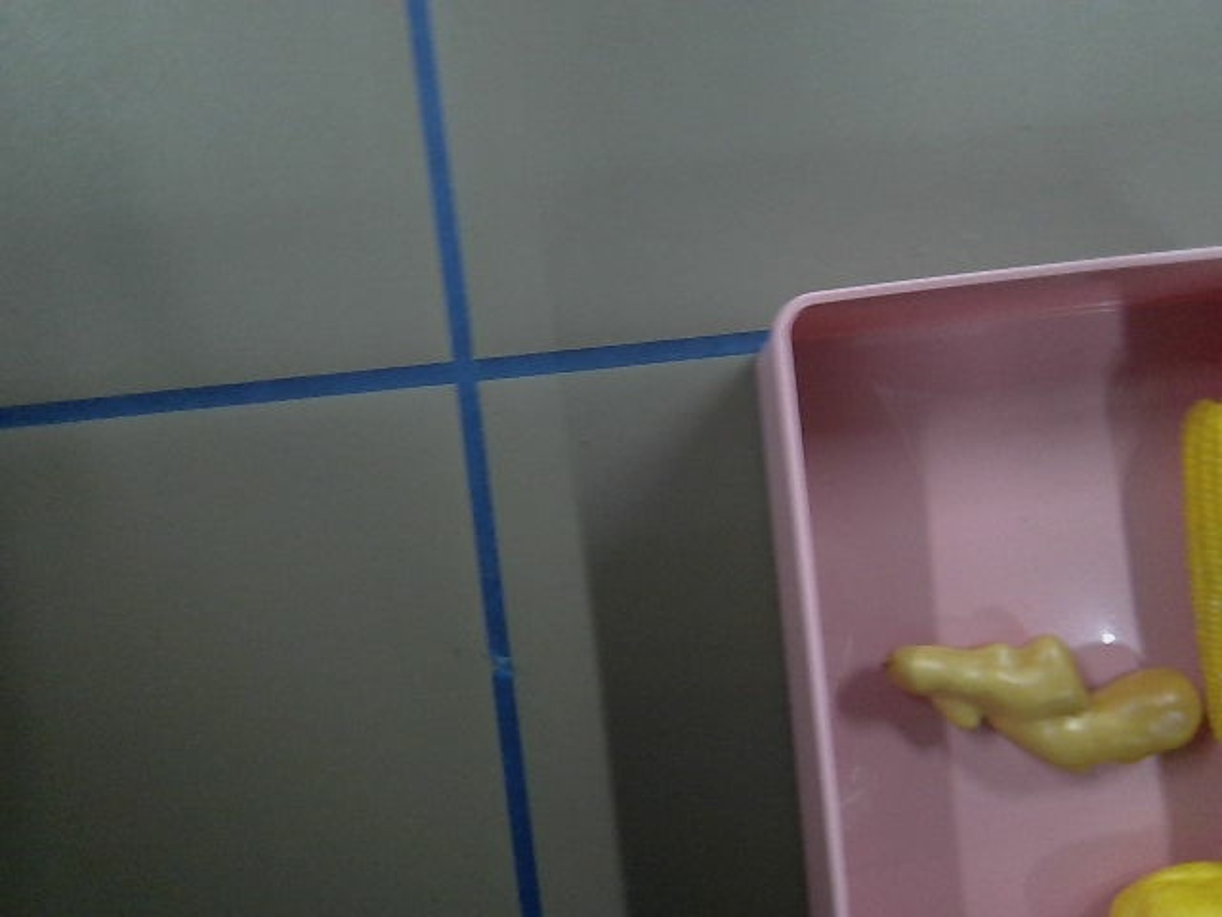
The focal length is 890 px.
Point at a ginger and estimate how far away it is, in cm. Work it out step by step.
Location: (1024, 688)
Opposite edges: (892, 656), (1188, 738)
Apparent size = sqrt((1188 - 892)**2 + (738 - 656)**2) = 307 px
Real size ~ 13.4 cm
Distance from the camera = focal length * real size / apparent size = 890 * 13.4 / 307 = 38.8 cm
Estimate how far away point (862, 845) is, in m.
0.412
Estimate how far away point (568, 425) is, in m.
0.404
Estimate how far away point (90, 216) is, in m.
0.399
